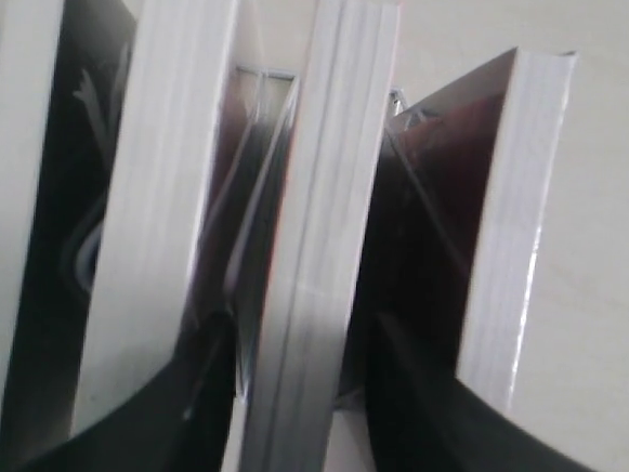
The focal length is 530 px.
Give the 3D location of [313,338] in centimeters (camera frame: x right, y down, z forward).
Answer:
(0.0, 2.0, 10.4)

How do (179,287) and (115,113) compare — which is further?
(115,113)

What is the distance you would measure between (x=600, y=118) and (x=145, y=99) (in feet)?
0.951

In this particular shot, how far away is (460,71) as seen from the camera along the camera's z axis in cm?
30.9

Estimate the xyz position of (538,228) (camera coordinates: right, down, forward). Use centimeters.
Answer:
(4.3, -0.1, 10.3)

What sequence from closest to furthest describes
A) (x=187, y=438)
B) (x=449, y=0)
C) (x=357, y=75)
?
(x=187, y=438) → (x=357, y=75) → (x=449, y=0)

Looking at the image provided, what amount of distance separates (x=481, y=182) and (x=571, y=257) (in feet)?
0.773

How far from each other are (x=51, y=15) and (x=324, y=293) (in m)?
0.076

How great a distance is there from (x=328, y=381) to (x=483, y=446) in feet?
0.124

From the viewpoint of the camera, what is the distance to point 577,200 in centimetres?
31.2

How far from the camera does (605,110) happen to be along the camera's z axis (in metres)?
0.310

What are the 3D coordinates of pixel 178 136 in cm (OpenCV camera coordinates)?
(-2.6, -1.9, 10.2)

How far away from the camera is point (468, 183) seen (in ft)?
0.384

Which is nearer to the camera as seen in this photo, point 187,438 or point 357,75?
point 187,438

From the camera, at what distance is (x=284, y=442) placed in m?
0.104

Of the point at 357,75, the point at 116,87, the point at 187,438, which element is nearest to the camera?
the point at 187,438

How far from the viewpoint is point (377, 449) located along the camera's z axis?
10.2 cm

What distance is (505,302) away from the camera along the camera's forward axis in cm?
10.4

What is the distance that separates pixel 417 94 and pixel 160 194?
0.778 feet

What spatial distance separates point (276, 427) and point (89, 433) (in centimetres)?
4.0

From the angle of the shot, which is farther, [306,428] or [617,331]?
[617,331]

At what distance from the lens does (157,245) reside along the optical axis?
0.103 m

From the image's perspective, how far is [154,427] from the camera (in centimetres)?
7.4
